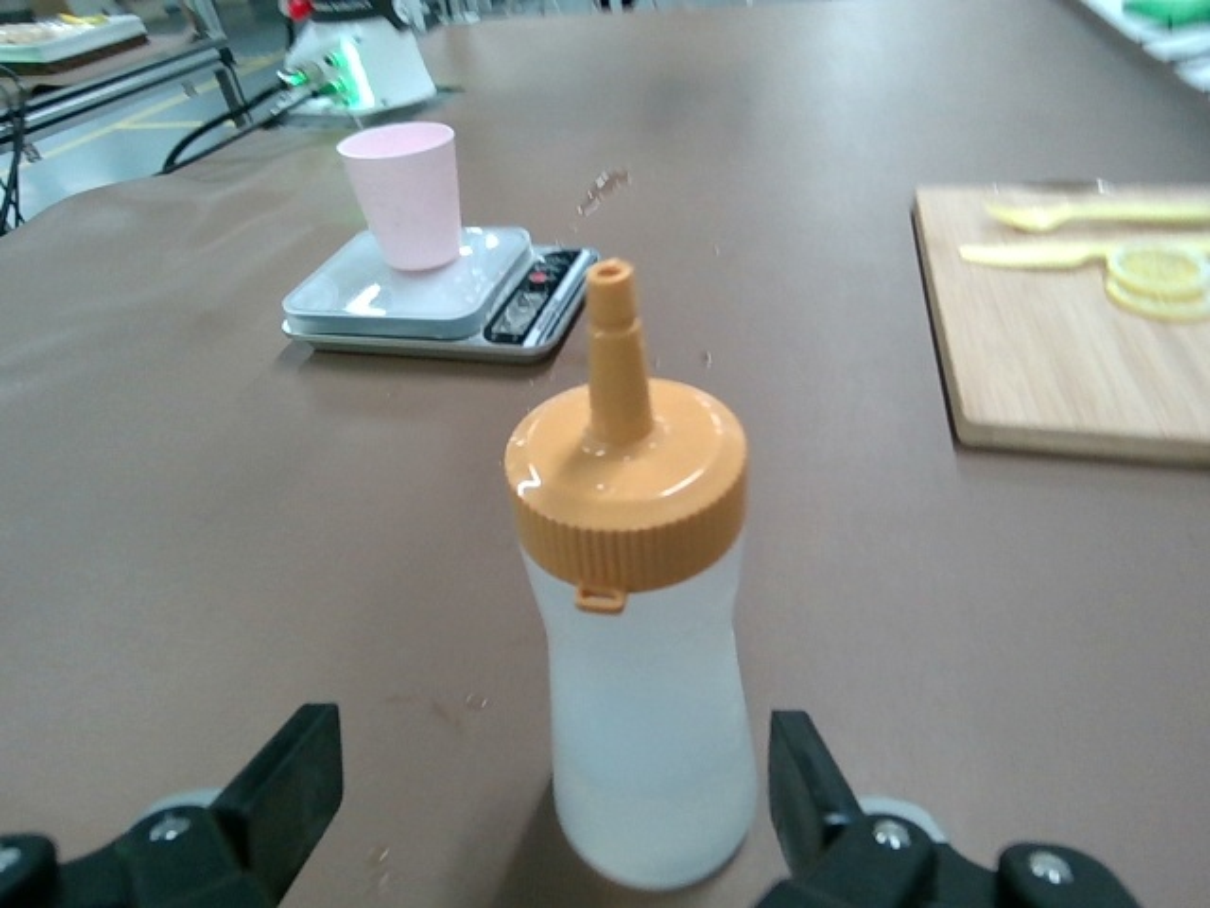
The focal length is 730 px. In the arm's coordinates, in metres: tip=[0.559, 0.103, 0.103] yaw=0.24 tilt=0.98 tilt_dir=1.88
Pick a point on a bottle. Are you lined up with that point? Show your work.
Bottle: pixel (643, 644)
Going straight down, the gripper lands at: (601, 863)
Gap right in the image: about 0.020 m
Gap up in the image: about 0.005 m
Image right, in the arm's axes = (cos(yaw), sin(yaw)) = (cos(0.24), sin(0.24)) = (0.971, 0.238)
Image up, in the arm's axes = (-sin(yaw), cos(yaw)) = (-0.238, 0.971)
Move = gap right * image right + gap up * image up = 0.020 * (0.971, 0.238) + 0.005 * (-0.238, 0.971) = (0.018, 0.010) m
Target = tip + move = (0.559, 0.103) + (0.018, 0.010) = (0.577, 0.113) m
Length of the move = sqrt(0.018^2 + 0.010^2) = 0.021 m
Lined up (within 0.02 m)? 0.021 >= 0.02, so no
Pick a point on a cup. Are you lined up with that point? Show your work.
Cup: pixel (401, 188)
Going straight down, the gripper lands at: (601, 863)
Gap right in the image: about -0.120 m
Gap up in the image: about 0.381 m
Image right, in the arm's axes = (cos(yaw), sin(yaw)) = (cos(0.24), sin(0.24)) = (0.971, 0.238)
Image up, in the arm's axes = (-sin(yaw), cos(yaw)) = (-0.238, 0.971)
Move = gap right * image right + gap up * image up = -0.120 * (0.971, 0.238) + 0.381 * (-0.238, 0.971) = (-0.207, 0.341) m
Target = tip + move = (0.559, 0.103) + (-0.207, 0.341) = (0.352, 0.444) m
Length of the move = sqrt((-0.207)^2 + 0.341^2) = 0.399 m
Lined up (within 0.02 m)? 0.399 >= 0.02, so no
